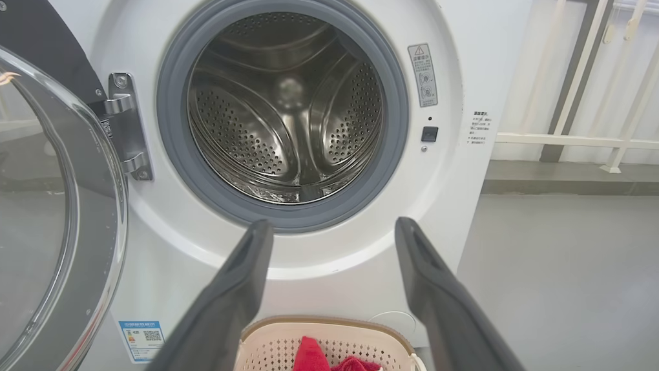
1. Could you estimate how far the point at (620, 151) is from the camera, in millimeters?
About 1349 millimeters.
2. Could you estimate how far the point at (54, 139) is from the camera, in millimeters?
About 265 millimeters.
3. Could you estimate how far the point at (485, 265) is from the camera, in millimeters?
About 902 millimeters.
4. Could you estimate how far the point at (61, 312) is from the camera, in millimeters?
About 283 millimeters.
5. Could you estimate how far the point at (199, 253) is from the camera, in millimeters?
About 481 millimeters.
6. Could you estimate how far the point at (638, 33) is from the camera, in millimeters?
About 1126 millimeters.
